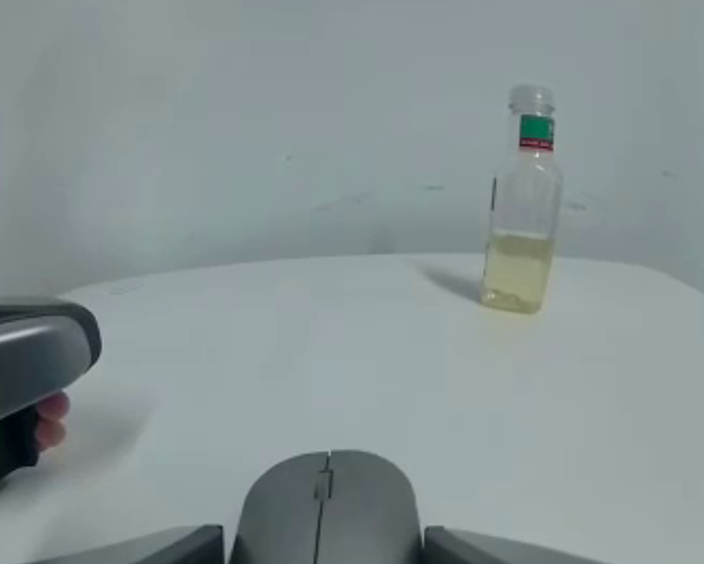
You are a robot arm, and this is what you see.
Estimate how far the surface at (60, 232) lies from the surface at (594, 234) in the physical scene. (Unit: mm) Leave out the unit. 1254
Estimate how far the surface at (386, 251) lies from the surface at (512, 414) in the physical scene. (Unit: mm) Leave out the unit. 546
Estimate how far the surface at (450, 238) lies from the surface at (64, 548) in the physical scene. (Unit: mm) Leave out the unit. 740
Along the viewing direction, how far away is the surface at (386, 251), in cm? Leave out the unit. 69.0
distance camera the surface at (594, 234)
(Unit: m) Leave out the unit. 0.749
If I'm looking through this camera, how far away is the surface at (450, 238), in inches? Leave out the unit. 27.6
